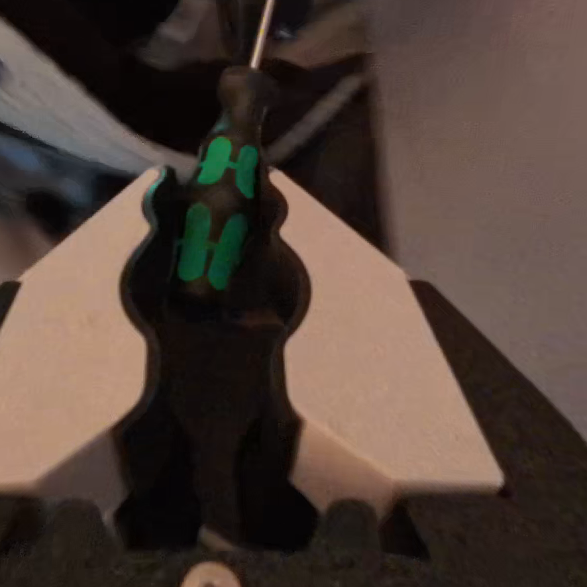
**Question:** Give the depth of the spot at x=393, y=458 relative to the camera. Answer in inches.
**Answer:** 2.8 inches

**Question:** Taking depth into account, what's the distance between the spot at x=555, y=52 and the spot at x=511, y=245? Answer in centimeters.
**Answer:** 9.8 centimeters

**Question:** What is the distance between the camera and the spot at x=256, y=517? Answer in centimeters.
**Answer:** 29.5 centimeters

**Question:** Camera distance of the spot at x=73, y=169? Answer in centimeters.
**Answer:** 35.6 centimeters

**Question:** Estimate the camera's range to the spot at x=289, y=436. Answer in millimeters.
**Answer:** 74 millimeters

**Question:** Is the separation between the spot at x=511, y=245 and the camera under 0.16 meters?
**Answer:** No

